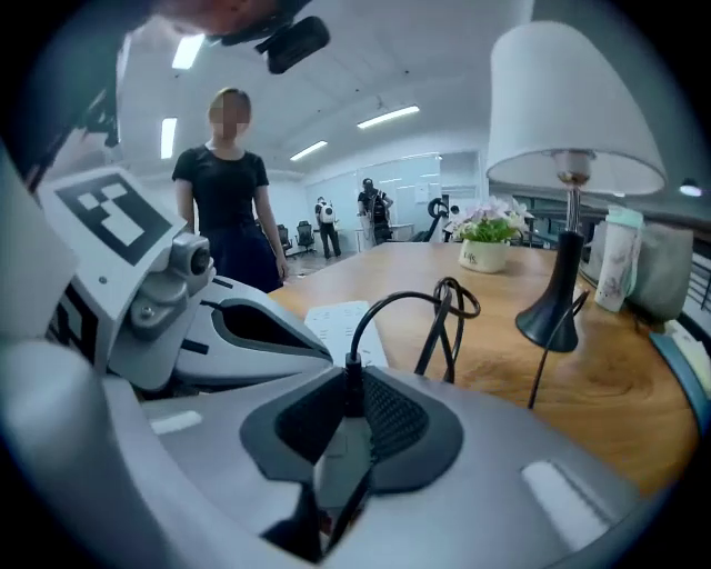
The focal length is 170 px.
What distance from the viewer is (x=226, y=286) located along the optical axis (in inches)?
4.43

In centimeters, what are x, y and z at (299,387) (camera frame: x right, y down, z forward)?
(-2.8, 5.2, 7.3)

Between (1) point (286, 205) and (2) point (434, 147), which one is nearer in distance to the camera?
(2) point (434, 147)

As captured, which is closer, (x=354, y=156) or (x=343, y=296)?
(x=343, y=296)

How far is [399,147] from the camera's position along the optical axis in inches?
132.64

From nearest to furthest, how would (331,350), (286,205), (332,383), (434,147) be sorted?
(332,383) < (331,350) < (434,147) < (286,205)

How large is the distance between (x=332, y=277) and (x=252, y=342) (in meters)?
0.376

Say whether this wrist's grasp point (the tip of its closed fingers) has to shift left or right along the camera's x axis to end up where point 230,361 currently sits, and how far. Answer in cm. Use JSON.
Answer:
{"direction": "left", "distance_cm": 5.9}

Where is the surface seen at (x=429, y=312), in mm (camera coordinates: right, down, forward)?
(113, 45, 241)

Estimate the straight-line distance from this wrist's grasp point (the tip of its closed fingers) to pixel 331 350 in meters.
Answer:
0.055

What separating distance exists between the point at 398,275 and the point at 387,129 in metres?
4.813

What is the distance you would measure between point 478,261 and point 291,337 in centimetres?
45.5

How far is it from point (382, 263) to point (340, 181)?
480.2 cm

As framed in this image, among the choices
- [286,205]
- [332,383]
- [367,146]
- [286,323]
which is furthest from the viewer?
[286,205]

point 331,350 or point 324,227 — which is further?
point 324,227

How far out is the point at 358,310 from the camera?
226 mm

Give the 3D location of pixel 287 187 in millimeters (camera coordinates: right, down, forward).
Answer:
(-2152, -3061, 4672)

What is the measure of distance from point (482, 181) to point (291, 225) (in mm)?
5346

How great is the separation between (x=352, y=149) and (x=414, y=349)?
526.0 cm

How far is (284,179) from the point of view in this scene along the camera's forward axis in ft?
15.016

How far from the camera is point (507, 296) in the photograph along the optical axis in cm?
25.1

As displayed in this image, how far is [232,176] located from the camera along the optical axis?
1.742 feet

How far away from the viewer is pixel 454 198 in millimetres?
3456

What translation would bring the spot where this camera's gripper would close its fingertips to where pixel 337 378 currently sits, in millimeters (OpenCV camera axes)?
(-4, 5, -13)

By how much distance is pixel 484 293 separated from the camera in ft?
0.897

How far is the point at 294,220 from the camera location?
505.0 cm

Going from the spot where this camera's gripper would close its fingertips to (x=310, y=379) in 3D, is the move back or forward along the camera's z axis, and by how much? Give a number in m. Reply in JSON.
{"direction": "back", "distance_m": 0.023}
